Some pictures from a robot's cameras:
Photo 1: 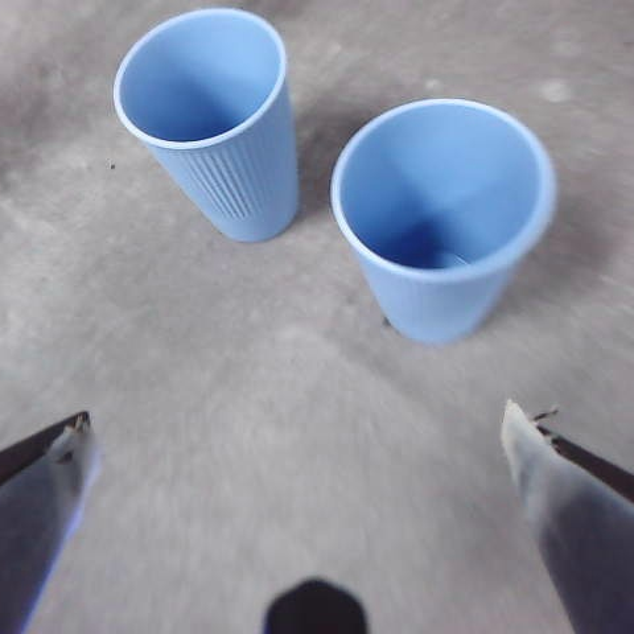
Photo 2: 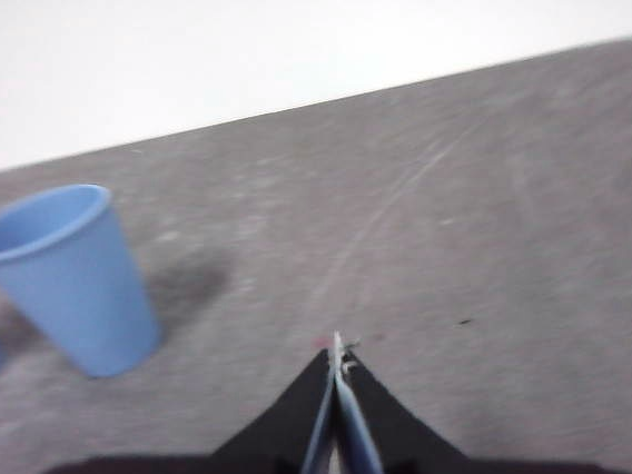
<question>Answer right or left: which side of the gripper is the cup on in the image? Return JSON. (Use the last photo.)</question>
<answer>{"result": "left"}</answer>
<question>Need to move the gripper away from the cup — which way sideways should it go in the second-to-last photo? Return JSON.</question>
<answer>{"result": "right"}</answer>
